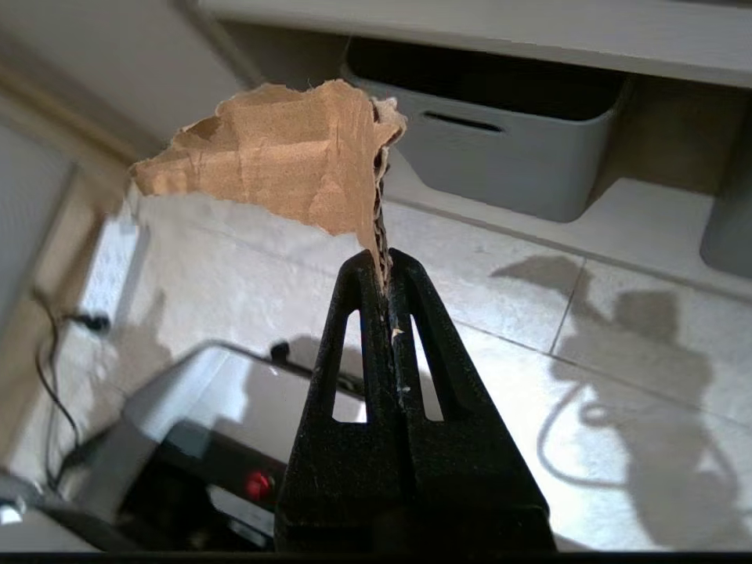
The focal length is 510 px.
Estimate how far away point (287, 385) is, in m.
0.55
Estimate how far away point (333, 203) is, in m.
0.13
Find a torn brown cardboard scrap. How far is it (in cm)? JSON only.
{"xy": [285, 153], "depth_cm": 12.5}
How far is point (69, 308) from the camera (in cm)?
100.1
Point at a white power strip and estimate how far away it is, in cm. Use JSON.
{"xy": [114, 265], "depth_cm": 98.3}
